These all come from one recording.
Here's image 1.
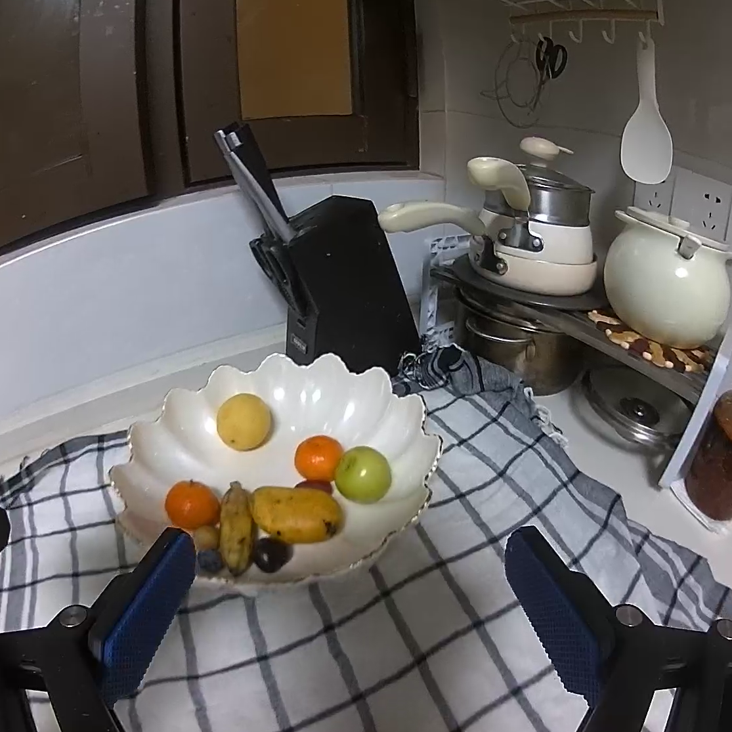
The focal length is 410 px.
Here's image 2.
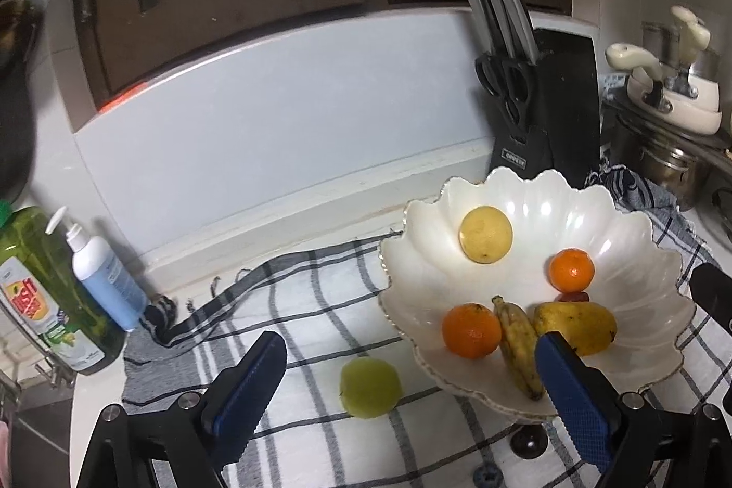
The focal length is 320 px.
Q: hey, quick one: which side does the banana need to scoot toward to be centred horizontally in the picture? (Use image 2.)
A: left
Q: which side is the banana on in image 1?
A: left
